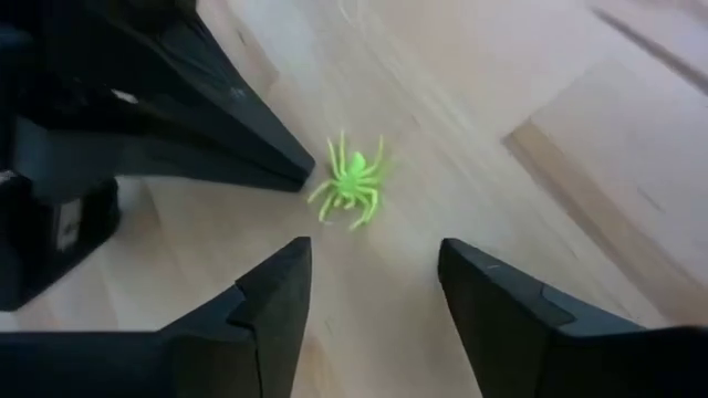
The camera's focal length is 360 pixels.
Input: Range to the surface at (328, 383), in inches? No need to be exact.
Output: 5
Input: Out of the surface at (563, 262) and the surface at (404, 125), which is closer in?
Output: surface at (563, 262)
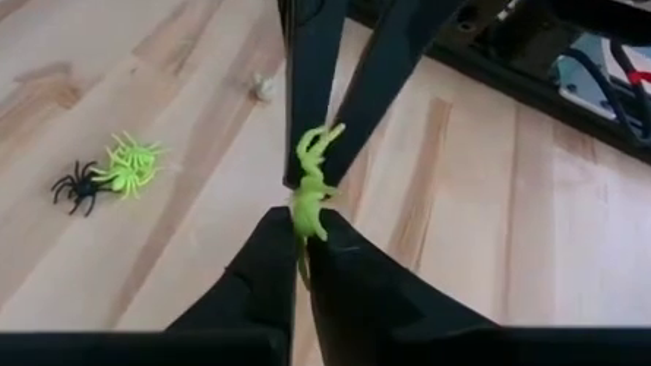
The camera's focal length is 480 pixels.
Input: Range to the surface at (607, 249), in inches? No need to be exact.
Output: 14
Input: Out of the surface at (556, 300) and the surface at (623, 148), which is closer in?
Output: surface at (556, 300)
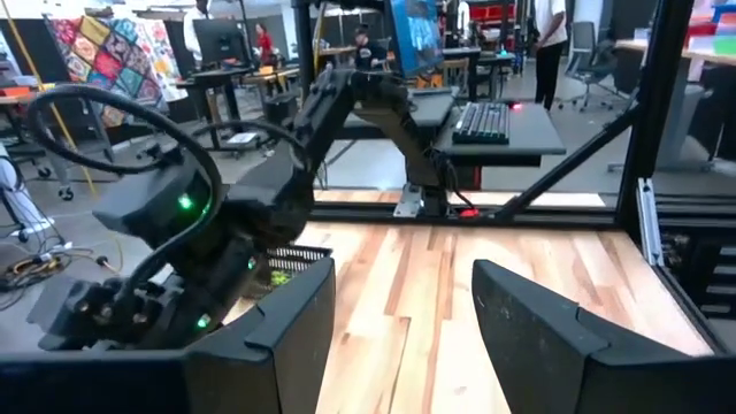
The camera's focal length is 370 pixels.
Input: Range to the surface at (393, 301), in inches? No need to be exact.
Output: 23
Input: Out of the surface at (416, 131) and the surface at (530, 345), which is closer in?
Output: surface at (530, 345)
